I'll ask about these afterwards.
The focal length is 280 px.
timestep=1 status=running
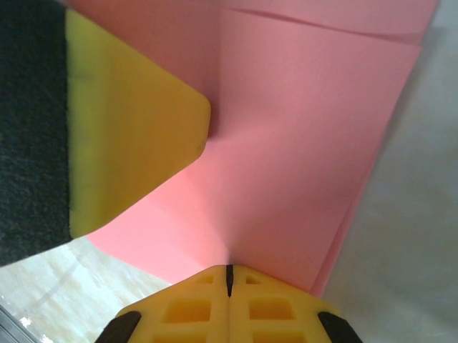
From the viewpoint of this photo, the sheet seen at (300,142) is 2.7 inches away.
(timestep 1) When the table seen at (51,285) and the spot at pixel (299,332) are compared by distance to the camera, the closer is the spot at pixel (299,332).
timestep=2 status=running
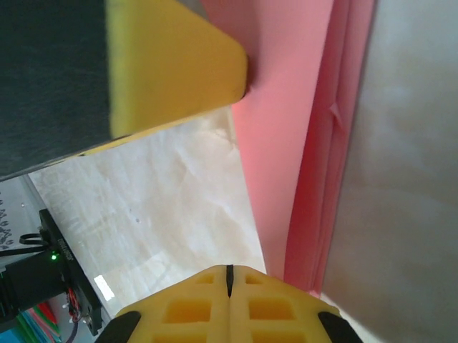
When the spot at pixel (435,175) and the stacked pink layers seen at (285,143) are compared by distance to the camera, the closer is the spot at pixel (435,175).
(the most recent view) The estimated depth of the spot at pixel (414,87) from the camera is 2.4 inches.
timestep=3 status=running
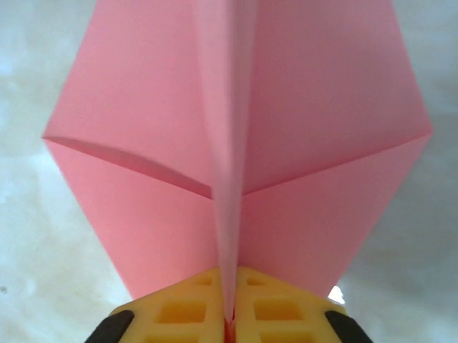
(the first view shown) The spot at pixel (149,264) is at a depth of 4.5 inches.
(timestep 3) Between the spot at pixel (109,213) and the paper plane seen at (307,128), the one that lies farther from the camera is the spot at pixel (109,213).
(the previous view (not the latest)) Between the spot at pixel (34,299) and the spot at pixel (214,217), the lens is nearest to the spot at pixel (214,217).
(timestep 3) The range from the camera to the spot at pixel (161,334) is 2.3 inches.
